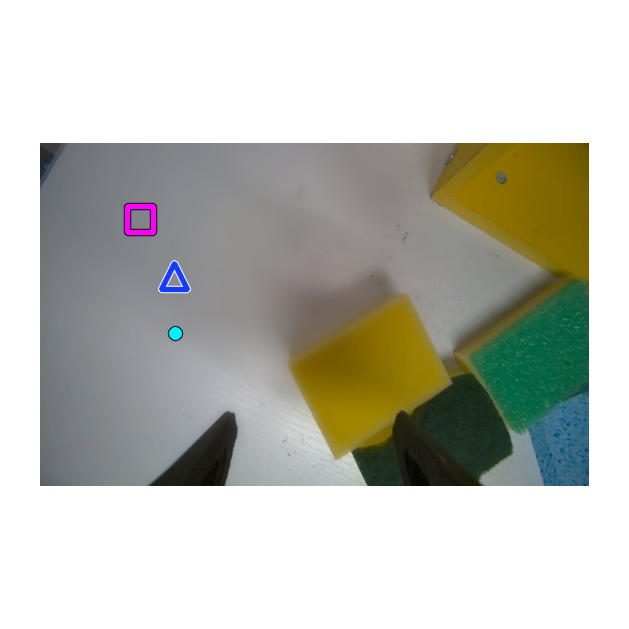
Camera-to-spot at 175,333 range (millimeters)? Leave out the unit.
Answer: 158
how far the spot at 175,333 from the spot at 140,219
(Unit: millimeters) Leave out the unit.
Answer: 94
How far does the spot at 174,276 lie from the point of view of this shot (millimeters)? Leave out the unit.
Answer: 160
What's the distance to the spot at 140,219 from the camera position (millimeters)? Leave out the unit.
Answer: 160
